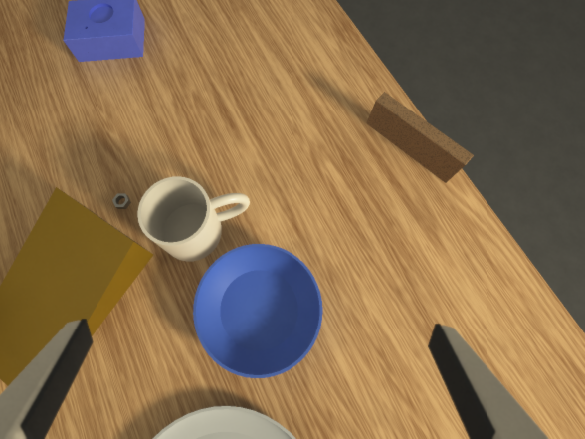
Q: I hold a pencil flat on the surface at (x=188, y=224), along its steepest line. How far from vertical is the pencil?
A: 90°
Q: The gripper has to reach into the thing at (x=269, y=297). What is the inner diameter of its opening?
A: 117 mm
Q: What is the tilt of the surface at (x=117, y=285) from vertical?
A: 0°
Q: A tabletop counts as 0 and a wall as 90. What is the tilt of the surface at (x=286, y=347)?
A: 44°
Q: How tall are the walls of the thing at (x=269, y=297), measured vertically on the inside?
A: 28 mm
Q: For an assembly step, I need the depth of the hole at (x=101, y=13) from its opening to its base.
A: 5 mm
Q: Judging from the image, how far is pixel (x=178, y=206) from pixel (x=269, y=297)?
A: 141 mm
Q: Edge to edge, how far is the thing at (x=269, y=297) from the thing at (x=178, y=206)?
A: 18 mm
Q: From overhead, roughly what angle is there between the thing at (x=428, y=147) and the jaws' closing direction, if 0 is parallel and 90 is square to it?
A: 43°
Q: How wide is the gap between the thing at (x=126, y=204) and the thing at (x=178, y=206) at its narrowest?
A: 46 mm
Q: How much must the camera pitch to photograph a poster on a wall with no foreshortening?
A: 73°
